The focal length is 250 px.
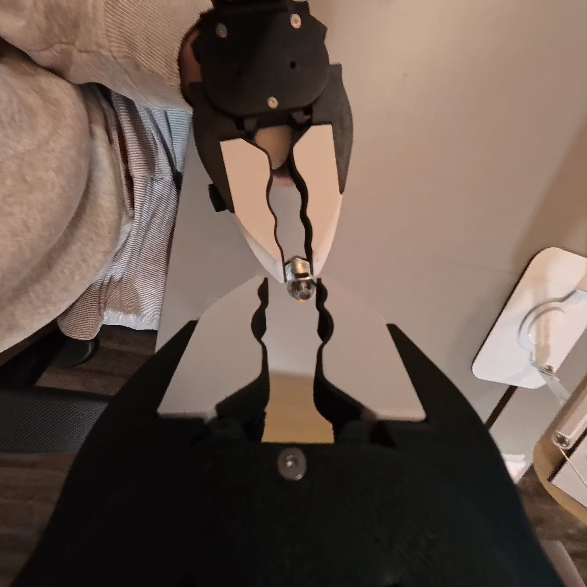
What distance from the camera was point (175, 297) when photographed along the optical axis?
12.12 inches

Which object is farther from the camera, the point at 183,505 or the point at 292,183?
the point at 292,183

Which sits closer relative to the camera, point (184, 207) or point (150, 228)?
point (184, 207)

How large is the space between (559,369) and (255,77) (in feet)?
2.076

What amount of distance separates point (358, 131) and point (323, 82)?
0.517ft

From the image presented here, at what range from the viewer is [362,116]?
0.271 metres

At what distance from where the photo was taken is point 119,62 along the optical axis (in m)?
0.204

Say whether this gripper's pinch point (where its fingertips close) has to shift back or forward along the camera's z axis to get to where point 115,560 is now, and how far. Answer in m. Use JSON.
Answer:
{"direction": "back", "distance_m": 0.107}

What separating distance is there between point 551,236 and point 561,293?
3.85 inches

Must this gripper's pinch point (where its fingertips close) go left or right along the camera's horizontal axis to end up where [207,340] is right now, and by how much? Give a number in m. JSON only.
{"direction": "left", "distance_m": 0.030}

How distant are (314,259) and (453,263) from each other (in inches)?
10.83

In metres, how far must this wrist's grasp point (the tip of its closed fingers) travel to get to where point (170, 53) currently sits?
0.205

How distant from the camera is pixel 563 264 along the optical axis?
0.363m

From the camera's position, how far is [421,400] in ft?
0.222

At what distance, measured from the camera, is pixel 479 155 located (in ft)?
0.987

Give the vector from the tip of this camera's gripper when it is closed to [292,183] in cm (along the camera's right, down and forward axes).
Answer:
(-0.1, -8.6, 6.2)

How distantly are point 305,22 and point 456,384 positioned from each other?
0.495 meters

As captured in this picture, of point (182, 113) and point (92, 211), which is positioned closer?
point (92, 211)

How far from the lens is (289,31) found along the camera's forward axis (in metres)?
0.135

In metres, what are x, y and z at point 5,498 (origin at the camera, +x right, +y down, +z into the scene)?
(-1.465, 1.044, 1.255)

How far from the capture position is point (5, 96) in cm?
19.8

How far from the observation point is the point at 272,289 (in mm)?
322

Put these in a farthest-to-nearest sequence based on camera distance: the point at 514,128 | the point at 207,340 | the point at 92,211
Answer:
the point at 514,128 → the point at 92,211 → the point at 207,340

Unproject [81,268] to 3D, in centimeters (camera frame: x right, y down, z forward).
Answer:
(-21.4, -2.5, 24.9)

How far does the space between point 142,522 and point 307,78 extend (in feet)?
0.630

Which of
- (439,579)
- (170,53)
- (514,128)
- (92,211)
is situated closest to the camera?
(439,579)

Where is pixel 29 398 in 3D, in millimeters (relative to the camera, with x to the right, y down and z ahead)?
(-305, 122, 285)
